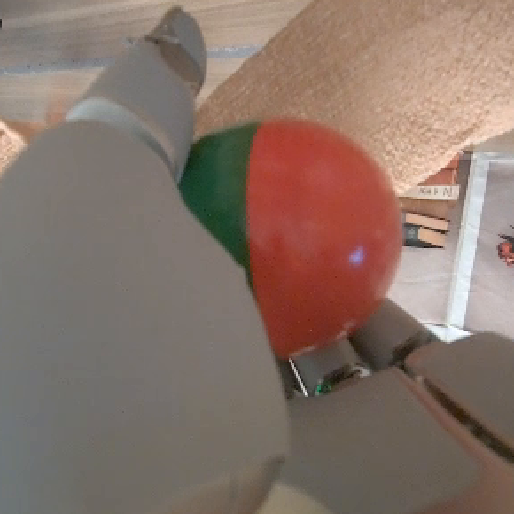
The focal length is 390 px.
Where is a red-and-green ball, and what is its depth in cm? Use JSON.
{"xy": [286, 188], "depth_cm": 8.8}
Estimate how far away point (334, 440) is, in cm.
5.5
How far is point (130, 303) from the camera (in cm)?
4.9
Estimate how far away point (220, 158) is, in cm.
9.1
